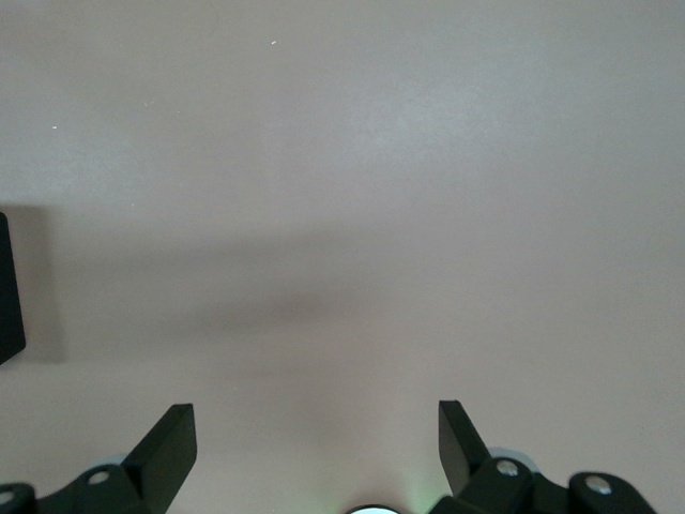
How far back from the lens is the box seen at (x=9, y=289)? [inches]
~25.0in
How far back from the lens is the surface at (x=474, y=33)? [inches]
~21.4in
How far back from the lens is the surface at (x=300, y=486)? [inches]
~27.9in
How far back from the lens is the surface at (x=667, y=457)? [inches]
~26.2in
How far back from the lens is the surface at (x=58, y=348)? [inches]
~26.4in
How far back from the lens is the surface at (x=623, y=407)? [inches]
~25.6in
